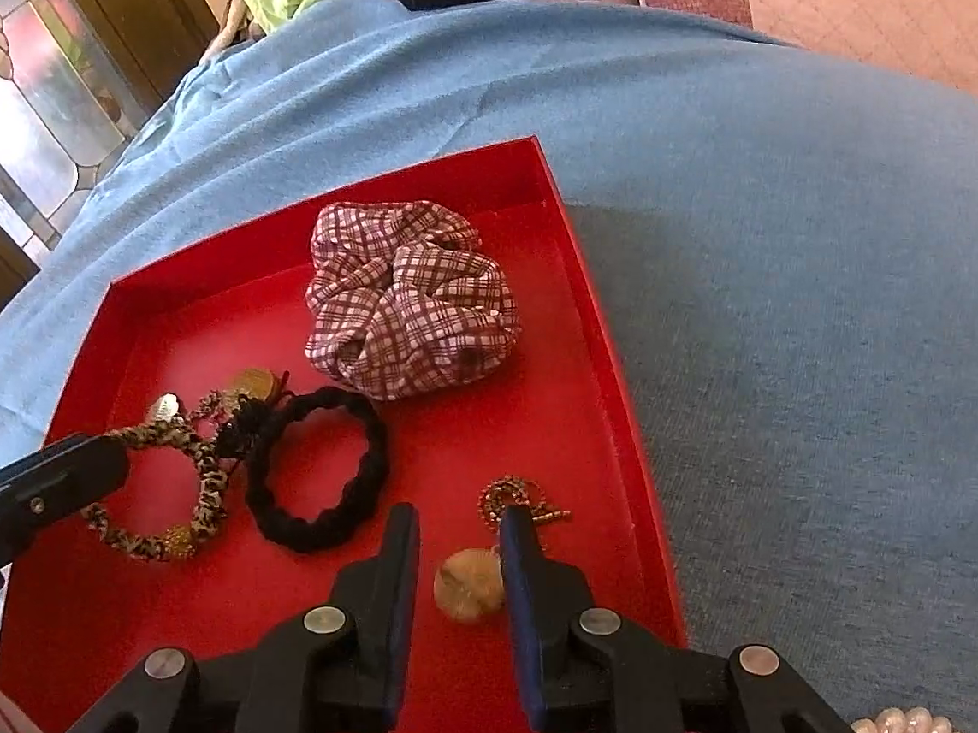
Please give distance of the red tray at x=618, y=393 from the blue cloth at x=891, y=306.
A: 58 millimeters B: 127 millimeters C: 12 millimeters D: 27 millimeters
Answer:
B: 127 millimeters
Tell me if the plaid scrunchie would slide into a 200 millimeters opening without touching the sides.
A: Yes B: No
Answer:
A: Yes
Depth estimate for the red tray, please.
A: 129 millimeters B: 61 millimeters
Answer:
A: 129 millimeters
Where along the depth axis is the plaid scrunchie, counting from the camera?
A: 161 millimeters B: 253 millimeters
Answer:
A: 161 millimeters
